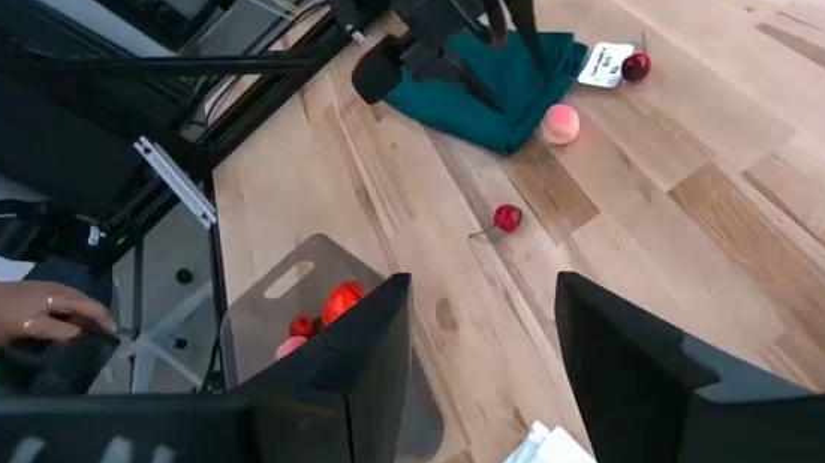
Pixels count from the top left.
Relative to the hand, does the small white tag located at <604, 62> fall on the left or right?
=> I'm going with right.
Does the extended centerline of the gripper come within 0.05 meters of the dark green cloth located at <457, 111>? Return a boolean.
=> True
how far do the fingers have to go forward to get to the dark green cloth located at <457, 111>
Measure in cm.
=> Around 40.6 centimeters to go.
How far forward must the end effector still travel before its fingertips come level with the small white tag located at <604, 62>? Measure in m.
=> The small white tag located at <604, 62> is 0.357 meters ahead.
